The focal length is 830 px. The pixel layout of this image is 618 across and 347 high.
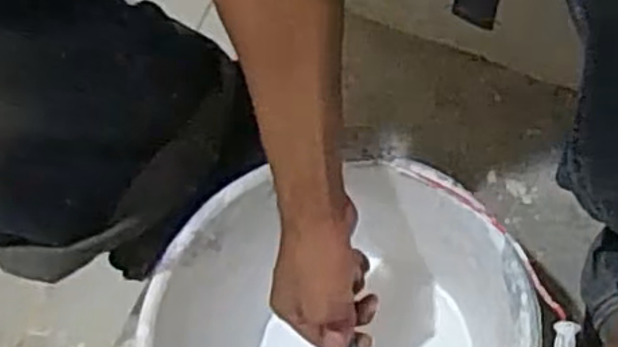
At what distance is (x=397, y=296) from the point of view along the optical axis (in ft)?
2.51

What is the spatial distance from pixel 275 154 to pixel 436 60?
0.39 meters

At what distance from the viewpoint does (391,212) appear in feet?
2.55

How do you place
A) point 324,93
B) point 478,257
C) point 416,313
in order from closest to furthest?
point 324,93 < point 478,257 < point 416,313

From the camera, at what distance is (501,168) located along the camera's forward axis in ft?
2.72

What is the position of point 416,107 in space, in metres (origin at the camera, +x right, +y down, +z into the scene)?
(0.114, -0.070, 0.875)

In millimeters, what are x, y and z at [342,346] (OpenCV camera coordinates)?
(26, 132, 638)

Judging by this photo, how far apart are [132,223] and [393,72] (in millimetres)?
326

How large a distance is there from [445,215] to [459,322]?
0.533 ft

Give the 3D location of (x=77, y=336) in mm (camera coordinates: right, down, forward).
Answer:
(-349, 254, 1364)

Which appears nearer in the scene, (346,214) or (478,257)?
(346,214)

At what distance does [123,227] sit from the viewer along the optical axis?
0.71 metres

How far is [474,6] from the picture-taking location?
16.00 inches

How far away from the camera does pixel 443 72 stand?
34.51 inches

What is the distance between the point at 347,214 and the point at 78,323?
0.90 meters

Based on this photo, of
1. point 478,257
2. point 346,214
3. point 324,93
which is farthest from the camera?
point 478,257

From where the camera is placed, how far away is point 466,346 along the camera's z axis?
29.58 inches

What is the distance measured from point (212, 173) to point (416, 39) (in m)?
0.28

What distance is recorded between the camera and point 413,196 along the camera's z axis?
0.65m

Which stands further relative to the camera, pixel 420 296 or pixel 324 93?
pixel 420 296

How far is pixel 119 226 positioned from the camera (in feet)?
2.31

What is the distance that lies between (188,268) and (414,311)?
0.733 ft
